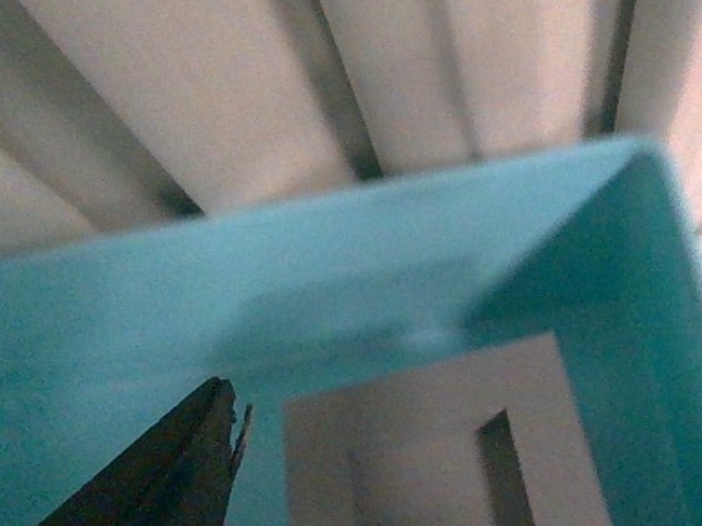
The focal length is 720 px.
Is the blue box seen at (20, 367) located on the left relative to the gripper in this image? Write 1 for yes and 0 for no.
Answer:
1
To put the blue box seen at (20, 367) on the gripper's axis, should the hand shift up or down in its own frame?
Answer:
down
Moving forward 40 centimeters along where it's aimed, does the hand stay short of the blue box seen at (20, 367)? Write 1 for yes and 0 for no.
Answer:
0
